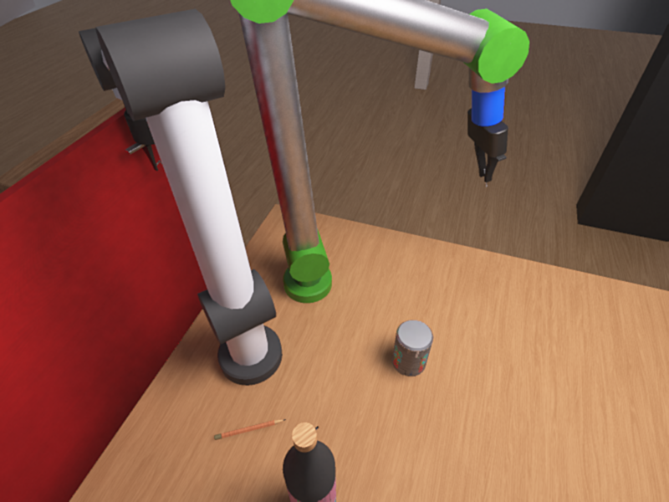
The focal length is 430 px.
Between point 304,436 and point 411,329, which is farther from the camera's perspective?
point 411,329

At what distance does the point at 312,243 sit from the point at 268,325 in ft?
0.745

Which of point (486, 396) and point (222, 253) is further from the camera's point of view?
point (486, 396)

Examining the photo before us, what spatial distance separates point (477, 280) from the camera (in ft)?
3.588

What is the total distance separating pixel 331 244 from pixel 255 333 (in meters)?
0.426

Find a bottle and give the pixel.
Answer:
(309, 468)

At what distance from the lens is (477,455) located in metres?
0.796

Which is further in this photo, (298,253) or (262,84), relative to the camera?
(298,253)

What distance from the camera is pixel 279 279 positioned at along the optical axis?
1101 millimetres

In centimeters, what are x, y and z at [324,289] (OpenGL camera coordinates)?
(-2.5, -9.2, -103.6)

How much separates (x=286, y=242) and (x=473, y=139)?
1.552ft

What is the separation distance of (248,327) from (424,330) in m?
0.347

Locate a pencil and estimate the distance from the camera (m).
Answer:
[247, 429], 0.824 m

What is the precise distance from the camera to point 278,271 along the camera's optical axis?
1122 millimetres

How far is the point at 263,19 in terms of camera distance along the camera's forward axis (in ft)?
1.936

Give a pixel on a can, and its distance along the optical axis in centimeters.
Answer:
(411, 347), 83.2 centimeters

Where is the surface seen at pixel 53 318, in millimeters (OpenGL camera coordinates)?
(-573, -137, -870)

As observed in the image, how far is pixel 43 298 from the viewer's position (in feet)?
2.745

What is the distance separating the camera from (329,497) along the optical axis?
0.631 meters

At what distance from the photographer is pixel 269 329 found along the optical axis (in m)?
0.954
